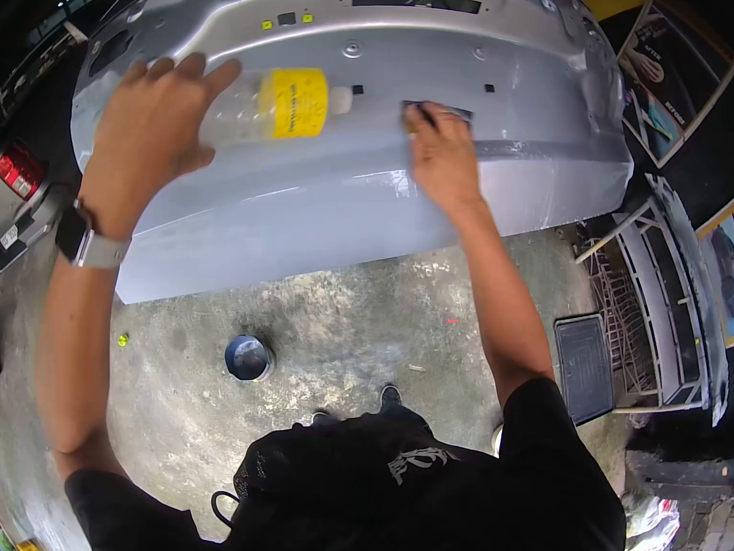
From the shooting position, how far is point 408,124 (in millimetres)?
370

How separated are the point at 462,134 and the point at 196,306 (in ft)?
5.68

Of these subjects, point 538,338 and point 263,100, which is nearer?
point 263,100

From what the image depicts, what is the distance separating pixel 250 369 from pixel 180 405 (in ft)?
1.99

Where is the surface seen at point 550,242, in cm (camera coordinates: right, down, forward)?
(132.7, -25.5, 184.9)

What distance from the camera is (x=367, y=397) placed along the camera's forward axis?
1450mm

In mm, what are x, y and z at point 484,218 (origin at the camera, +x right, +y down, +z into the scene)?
(150, -74, 356)

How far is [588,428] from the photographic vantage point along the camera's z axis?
1359mm

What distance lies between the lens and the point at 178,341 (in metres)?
1.48

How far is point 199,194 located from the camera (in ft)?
1.13

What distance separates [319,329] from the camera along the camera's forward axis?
1554 mm

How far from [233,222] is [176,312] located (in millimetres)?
1559

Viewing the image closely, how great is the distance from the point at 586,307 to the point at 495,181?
1.88 m

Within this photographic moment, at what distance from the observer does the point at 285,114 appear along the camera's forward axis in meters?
0.23

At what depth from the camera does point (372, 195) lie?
407 millimetres

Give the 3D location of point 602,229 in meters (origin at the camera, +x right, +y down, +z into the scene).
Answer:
(1.735, -0.369, 1.670)

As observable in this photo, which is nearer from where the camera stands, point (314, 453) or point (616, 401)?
point (314, 453)

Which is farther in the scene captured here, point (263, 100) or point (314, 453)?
point (314, 453)

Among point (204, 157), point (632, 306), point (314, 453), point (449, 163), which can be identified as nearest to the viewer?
point (204, 157)

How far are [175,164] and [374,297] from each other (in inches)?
58.68

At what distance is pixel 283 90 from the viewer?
0.728ft

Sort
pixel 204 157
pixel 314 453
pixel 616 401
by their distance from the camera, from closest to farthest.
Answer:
1. pixel 204 157
2. pixel 314 453
3. pixel 616 401

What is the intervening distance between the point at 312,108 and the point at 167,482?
200.1 centimetres
